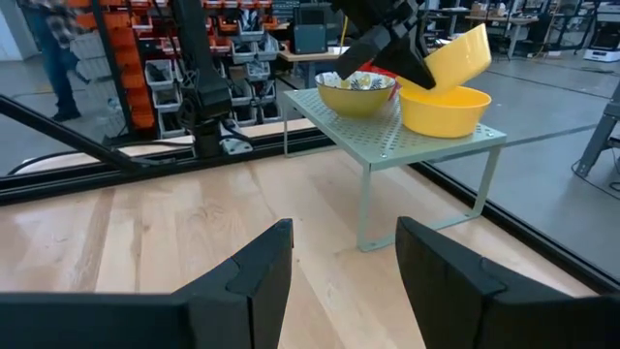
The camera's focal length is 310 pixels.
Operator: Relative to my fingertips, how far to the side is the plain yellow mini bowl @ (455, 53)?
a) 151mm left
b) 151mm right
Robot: b
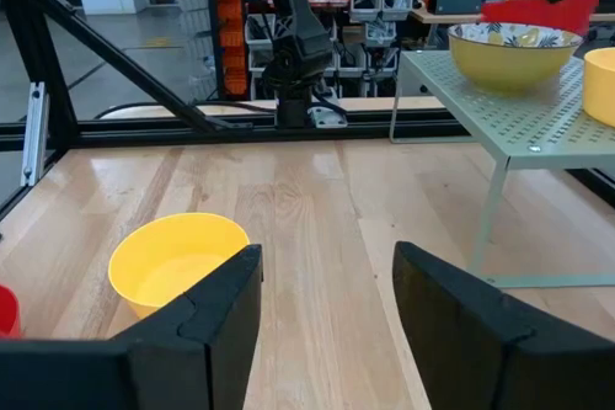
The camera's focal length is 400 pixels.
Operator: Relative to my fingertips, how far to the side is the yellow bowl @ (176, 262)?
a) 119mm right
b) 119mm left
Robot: b
